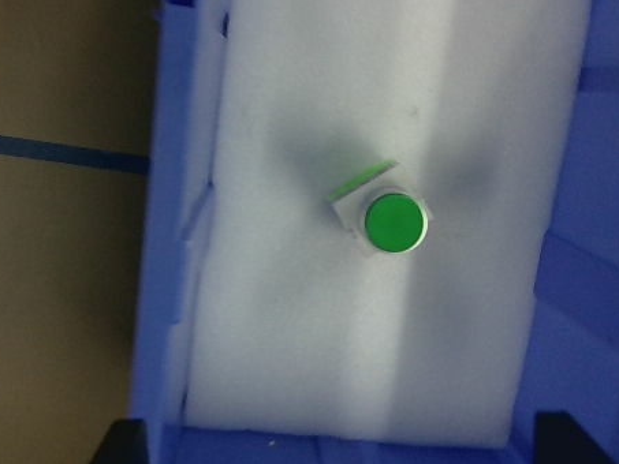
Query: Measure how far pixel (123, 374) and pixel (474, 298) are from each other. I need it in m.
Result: ~0.205m.
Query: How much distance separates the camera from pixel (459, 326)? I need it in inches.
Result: ~14.5in.
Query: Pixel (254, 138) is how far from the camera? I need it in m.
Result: ~0.331m.
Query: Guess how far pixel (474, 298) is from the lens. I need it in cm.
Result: ~36.4cm.
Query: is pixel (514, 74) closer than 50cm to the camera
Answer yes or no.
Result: Yes.
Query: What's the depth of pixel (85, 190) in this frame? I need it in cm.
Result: ~33.9cm.
